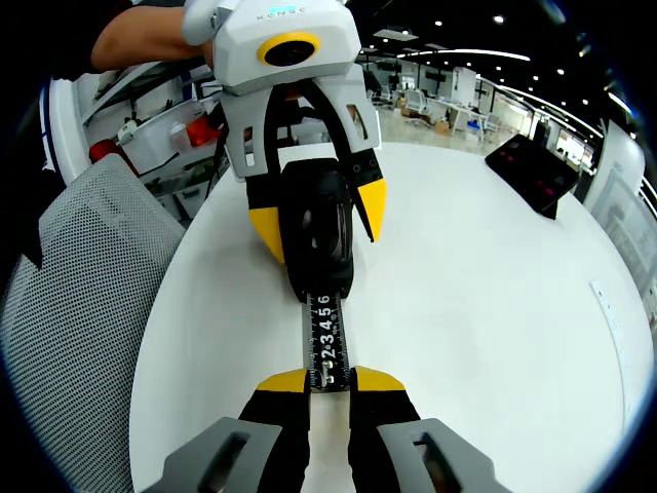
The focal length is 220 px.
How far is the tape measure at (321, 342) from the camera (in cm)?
13.7
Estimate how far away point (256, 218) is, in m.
0.142
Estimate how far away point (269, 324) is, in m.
0.152
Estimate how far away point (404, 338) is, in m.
0.140
